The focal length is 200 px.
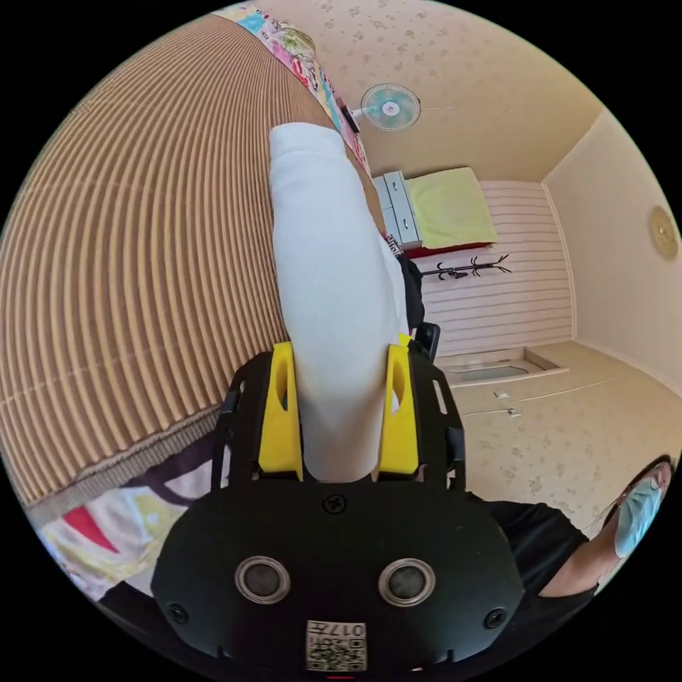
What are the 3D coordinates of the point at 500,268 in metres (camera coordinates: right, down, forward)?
(2.333, -1.209, 2.329)

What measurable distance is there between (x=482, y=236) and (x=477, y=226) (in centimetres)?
16.4

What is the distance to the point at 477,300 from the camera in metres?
2.601

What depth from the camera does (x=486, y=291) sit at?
8.237 feet

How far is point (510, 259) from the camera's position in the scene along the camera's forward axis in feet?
7.307

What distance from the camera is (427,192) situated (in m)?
2.097

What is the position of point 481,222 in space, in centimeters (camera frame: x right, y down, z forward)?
(183.2, -169.5, 200.5)

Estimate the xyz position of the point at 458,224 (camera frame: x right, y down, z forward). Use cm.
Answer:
(151.5, -165.4, 212.4)

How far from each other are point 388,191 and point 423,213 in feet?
1.816

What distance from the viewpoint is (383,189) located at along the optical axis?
216.2 centimetres

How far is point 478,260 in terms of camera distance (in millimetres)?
2421

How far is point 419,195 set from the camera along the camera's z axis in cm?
214.4

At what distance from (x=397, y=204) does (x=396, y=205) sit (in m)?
0.015

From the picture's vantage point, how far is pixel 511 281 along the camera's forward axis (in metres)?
2.313

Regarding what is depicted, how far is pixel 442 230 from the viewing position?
2227 millimetres
